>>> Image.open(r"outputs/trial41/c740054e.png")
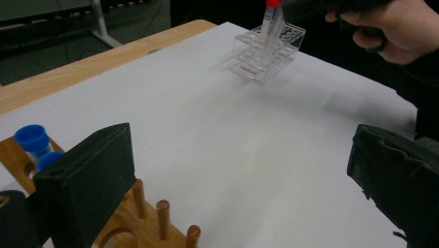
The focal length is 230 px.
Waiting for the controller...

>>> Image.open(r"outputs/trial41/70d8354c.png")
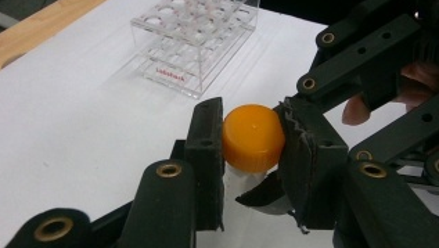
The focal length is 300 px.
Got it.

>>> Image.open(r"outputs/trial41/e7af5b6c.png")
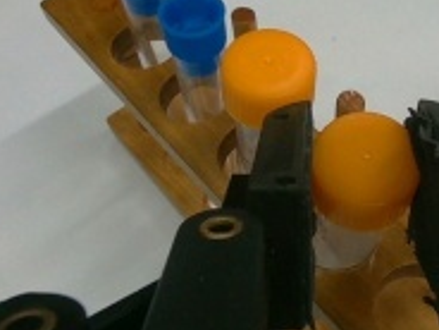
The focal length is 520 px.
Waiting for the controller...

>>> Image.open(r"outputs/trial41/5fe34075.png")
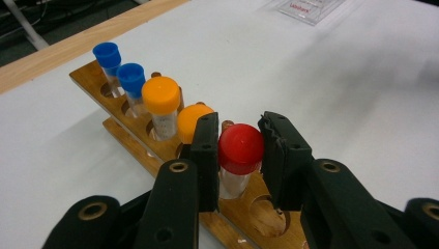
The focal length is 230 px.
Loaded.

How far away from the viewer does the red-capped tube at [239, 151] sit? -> 8.6 centimetres.
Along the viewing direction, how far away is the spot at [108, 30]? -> 42.0 centimetres.
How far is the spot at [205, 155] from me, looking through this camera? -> 7.4 centimetres.
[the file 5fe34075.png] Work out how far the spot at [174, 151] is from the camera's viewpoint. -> 14.7 centimetres.
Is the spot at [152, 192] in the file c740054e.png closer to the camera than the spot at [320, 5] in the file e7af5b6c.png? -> Yes.
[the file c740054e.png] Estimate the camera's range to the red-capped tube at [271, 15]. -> 44.0 centimetres.
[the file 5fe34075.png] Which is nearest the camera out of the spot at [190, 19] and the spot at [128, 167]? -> The spot at [128, 167].
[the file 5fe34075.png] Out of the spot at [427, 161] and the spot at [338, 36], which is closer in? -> The spot at [427, 161].
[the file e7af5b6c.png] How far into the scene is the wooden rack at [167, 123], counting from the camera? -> 15.9 centimetres.
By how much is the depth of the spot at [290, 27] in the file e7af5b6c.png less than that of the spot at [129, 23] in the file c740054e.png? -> 167.7 centimetres.
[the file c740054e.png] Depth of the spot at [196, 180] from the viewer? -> 27.5 centimetres.
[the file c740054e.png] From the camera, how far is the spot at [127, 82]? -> 39.2 centimetres.
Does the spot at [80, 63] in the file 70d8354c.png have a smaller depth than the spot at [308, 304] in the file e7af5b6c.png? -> No.
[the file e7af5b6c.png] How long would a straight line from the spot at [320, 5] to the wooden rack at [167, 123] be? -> 17.6 centimetres.
